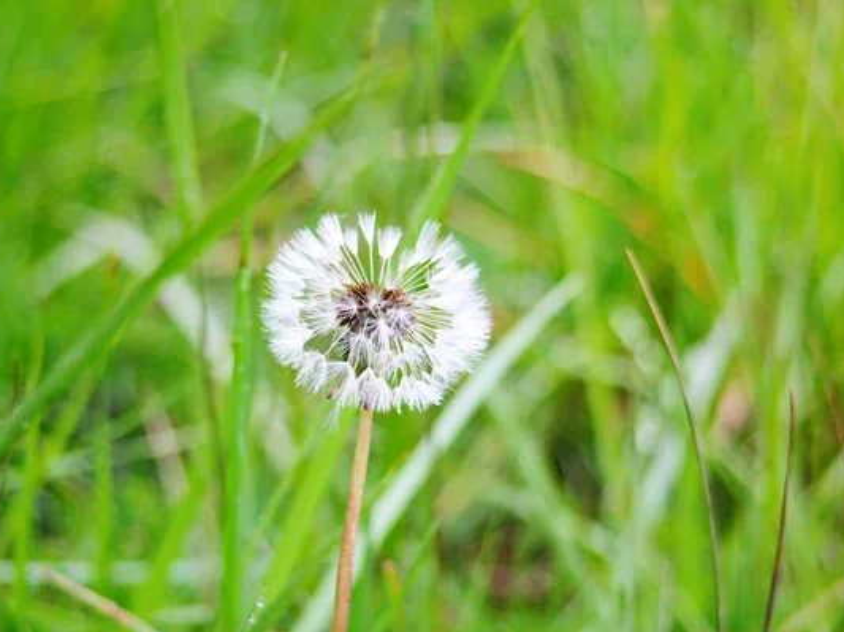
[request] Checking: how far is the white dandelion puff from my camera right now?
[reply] That's 259 mm.
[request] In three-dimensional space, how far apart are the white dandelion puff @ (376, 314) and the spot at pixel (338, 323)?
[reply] Roughly 7 mm in a straight line.
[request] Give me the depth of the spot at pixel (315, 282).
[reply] The camera is 266 mm from the spot at pixel (315, 282).
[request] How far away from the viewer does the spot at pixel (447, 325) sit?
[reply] It's about 270 mm away.
